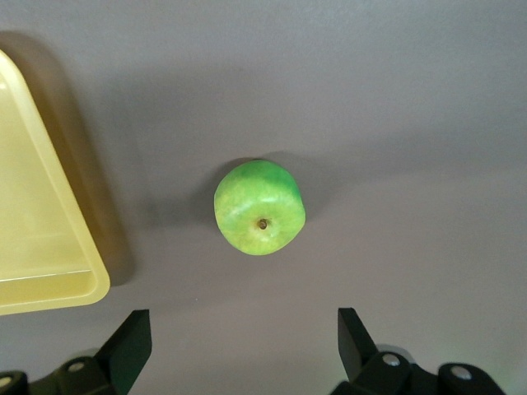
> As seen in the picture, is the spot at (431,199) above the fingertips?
yes
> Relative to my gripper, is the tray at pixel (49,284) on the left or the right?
left
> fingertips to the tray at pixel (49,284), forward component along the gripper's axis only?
about 18.1 centimeters
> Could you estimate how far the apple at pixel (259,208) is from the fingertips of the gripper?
about 10.4 centimeters
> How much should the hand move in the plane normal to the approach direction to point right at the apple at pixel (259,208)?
0.7 centimeters right; 4.1 centimeters up
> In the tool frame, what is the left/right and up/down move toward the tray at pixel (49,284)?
22.5 centimeters left; 5.6 centimeters down
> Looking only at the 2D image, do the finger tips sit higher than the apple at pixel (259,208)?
no
